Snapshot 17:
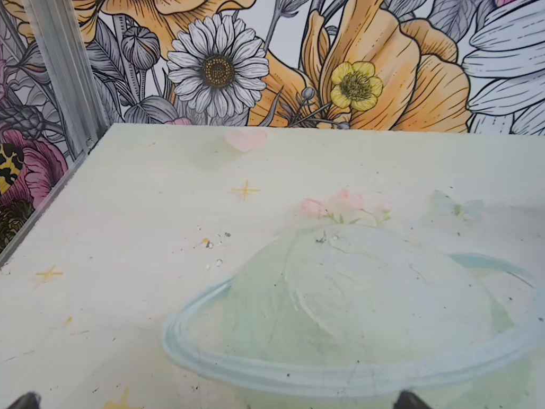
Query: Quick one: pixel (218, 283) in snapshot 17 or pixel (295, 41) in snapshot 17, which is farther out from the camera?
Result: Pixel (295, 41) in snapshot 17
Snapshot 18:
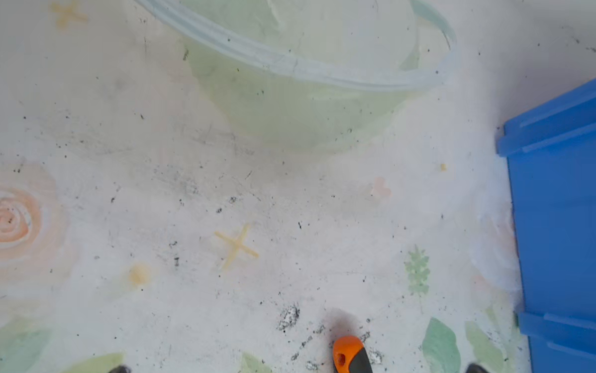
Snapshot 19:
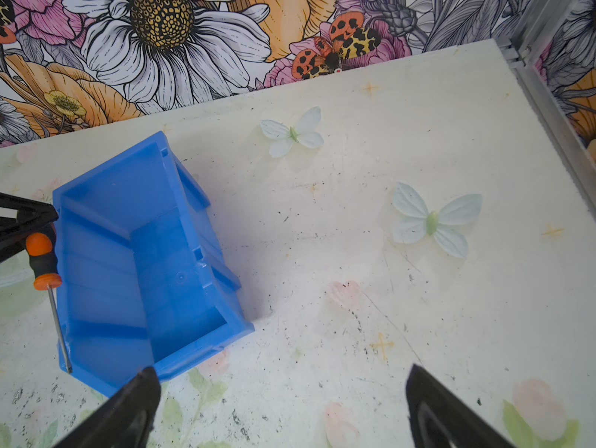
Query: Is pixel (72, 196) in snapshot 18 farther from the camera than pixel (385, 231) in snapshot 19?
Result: Nope
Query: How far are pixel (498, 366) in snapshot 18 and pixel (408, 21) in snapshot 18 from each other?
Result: Roughly 27.4 centimetres
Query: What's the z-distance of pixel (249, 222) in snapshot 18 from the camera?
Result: Roughly 23.3 centimetres
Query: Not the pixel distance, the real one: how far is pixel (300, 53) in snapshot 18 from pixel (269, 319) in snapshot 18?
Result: Roughly 18.7 centimetres
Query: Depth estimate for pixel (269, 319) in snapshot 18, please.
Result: Roughly 22.5 centimetres
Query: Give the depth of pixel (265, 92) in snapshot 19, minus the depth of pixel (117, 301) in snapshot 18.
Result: 26.4 centimetres
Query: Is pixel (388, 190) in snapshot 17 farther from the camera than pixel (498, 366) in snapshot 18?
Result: Yep
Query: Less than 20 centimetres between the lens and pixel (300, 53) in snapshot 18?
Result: Nope
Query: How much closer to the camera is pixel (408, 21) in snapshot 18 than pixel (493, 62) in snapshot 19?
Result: 12.7 centimetres
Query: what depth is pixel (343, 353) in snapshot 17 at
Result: Roughly 24.1 centimetres
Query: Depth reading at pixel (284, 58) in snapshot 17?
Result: Roughly 43.4 centimetres
